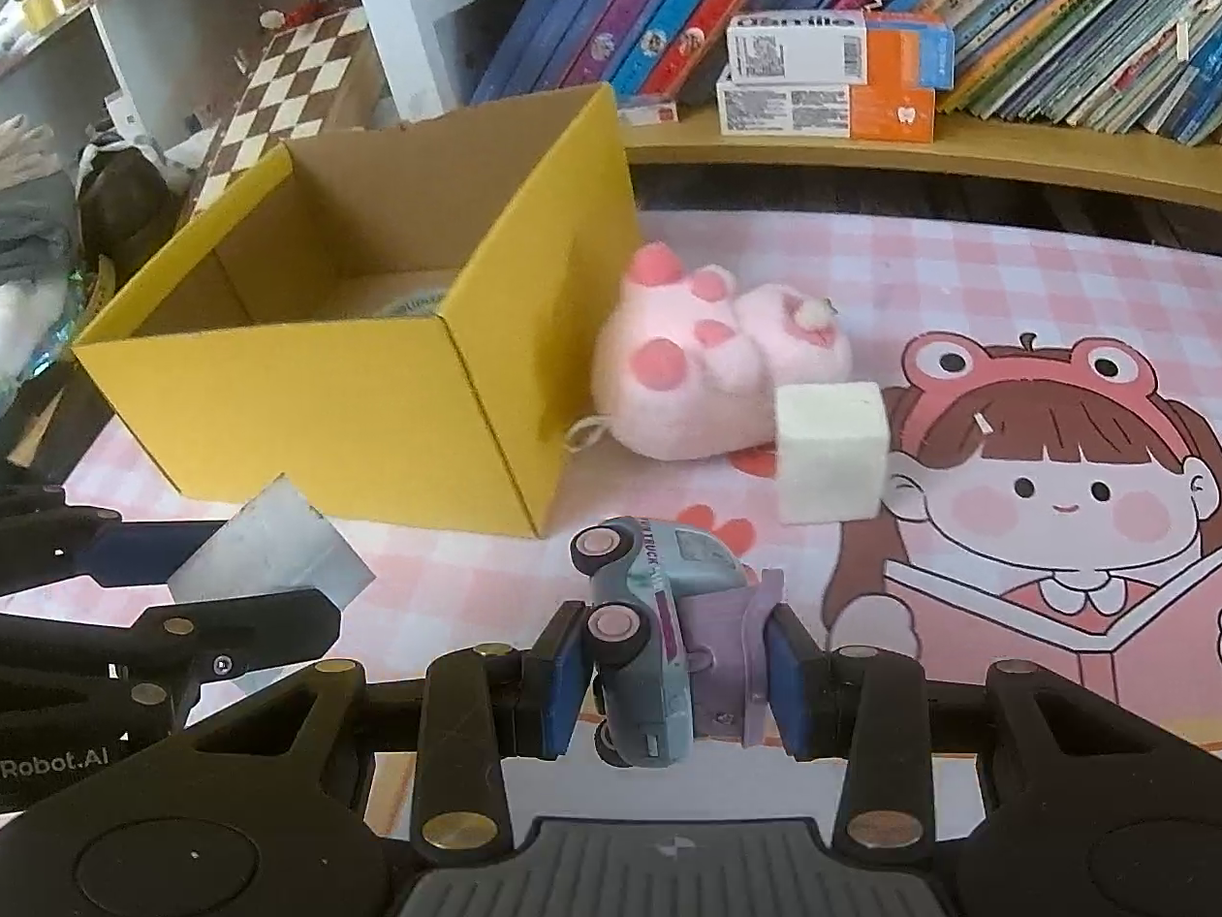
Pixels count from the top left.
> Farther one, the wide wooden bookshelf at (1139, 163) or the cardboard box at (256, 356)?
The wide wooden bookshelf lies farther out.
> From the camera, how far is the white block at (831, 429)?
25.7 cm from the camera.
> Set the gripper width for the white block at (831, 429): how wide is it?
Looks like 4.1 cm.
